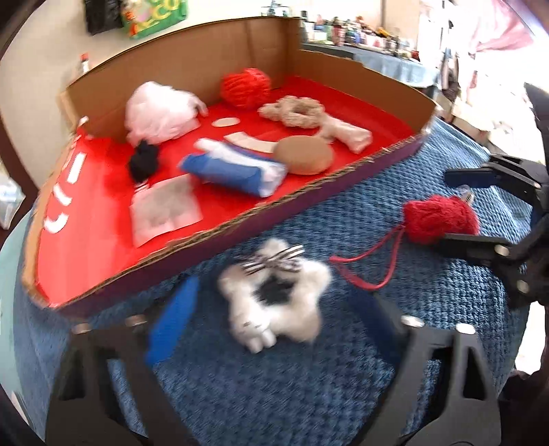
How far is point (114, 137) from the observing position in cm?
23.3

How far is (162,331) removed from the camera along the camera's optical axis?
0.219 feet

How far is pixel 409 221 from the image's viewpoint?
0.415 feet

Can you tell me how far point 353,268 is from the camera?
0.124m

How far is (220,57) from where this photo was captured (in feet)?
0.785

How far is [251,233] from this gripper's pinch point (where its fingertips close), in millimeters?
29

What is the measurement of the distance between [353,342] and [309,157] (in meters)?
0.143

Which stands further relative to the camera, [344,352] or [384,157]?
[384,157]

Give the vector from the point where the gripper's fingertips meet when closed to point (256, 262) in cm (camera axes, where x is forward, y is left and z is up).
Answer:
(-1.3, 0.9, 1.0)

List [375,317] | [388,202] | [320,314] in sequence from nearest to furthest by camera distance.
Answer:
[375,317]
[320,314]
[388,202]

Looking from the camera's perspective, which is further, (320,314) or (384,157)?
(384,157)

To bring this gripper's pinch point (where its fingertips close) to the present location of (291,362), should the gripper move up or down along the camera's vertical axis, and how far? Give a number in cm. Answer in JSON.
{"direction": "down", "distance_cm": 4.0}

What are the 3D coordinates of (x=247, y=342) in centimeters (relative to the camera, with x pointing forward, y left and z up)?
(9.4, 1.3, -6.3)

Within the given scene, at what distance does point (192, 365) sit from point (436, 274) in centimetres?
16.6

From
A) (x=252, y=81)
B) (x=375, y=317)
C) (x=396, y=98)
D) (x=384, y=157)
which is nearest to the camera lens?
(x=375, y=317)

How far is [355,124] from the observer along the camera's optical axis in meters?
0.229

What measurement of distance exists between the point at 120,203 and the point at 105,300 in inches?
4.22

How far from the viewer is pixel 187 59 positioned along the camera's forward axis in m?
0.218

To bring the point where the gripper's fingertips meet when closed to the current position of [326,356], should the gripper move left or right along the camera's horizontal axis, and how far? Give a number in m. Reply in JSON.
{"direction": "right", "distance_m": 0.029}

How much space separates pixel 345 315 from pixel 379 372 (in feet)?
0.135

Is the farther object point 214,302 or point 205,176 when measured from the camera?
point 205,176

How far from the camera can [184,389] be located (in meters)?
0.081

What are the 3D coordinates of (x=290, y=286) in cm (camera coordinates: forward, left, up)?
(11.3, -1.0, -3.8)

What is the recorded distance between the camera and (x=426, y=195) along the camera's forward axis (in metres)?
0.156

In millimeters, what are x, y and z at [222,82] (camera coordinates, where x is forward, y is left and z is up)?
(267, 76, 207)

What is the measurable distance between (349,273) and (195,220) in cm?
11.2

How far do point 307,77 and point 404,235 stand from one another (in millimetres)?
283
